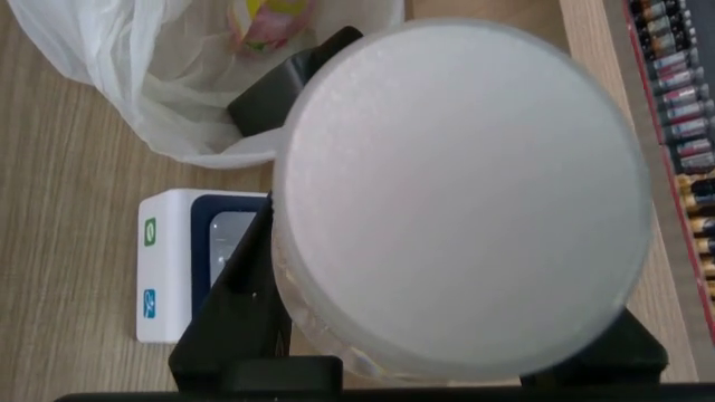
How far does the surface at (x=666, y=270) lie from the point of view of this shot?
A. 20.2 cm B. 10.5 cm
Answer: A
